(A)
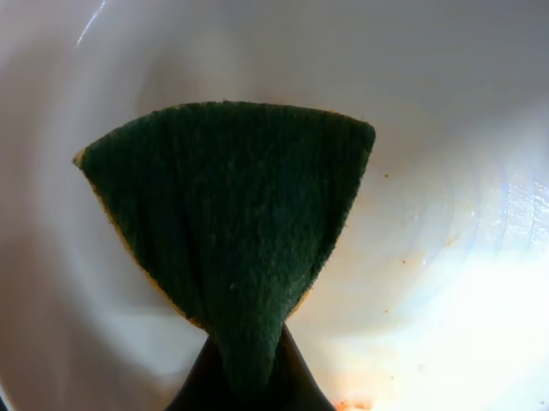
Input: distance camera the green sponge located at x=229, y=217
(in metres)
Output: 0.064 m.
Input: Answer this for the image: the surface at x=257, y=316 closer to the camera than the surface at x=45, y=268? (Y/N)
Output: Y.
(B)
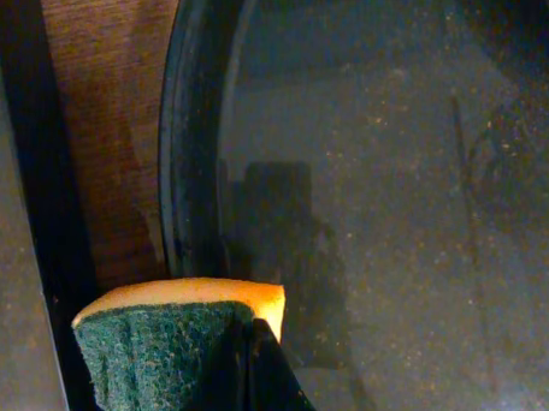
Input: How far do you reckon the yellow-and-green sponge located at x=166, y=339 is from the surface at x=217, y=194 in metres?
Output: 0.050 m.
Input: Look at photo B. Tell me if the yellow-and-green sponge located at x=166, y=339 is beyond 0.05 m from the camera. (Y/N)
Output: Y.
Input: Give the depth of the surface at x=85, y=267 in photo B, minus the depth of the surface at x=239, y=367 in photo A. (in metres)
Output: 0.063 m.
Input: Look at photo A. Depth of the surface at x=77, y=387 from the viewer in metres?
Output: 0.101 m.
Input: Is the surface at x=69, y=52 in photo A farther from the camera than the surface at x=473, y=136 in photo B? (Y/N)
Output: N.
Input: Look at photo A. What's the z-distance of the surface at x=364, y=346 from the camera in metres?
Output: 0.102 m.
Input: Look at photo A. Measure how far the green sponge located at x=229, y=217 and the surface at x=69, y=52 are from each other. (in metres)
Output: 0.068 m.
